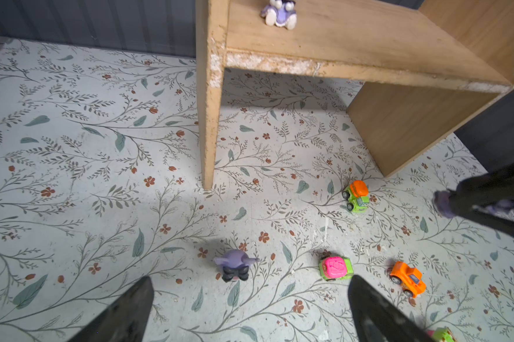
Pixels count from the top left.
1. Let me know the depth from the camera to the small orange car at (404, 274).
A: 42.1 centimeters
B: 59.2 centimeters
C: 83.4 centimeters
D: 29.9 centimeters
D
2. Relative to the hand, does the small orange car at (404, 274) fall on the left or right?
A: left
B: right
B
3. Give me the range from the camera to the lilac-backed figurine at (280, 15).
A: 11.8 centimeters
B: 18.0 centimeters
B
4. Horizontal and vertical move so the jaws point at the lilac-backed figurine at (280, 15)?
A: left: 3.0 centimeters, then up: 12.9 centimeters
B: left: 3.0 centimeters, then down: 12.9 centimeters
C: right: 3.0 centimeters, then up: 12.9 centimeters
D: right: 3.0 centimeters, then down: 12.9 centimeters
C
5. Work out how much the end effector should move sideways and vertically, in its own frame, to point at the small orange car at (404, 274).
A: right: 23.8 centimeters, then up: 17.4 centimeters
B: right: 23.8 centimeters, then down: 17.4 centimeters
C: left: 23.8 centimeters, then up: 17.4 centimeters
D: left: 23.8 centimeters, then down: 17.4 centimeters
B
